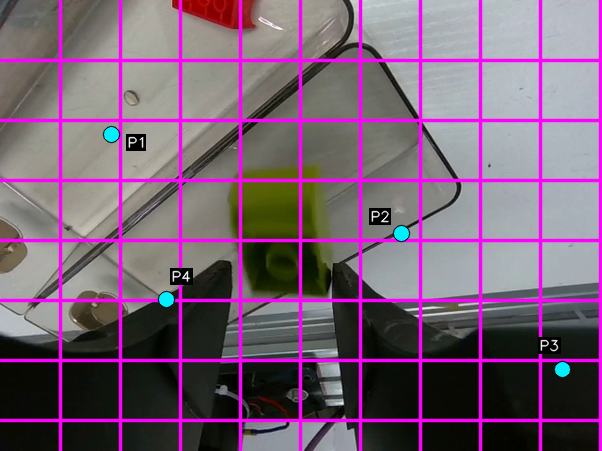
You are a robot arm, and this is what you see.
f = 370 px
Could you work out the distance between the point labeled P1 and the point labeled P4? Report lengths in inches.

5.8

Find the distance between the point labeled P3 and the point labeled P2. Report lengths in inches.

8.3

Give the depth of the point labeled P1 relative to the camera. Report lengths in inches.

8.2

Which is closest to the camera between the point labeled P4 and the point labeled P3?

point labeled P3

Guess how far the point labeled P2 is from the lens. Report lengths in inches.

9.3

